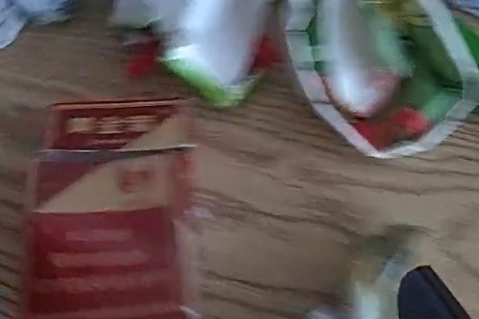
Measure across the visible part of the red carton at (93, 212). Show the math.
Real size ≈ 5.7 cm
Opposite edges: (27, 209), (191, 218)
Size in pixels = √((191 - 27)² + (218 - 209)²) = 164 px
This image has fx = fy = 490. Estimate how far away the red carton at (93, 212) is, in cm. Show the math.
Distance = focal length × real size / size in pixels = 490 × 5.7 / 164 = 17.0 cm
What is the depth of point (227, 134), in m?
0.213
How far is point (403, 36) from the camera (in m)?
0.190
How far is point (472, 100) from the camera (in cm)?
19.5
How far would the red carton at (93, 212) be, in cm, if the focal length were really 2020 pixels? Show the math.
Distance = focal length × real size / size in pixels = 2020 × 5.7 / 164 = 70.2 cm
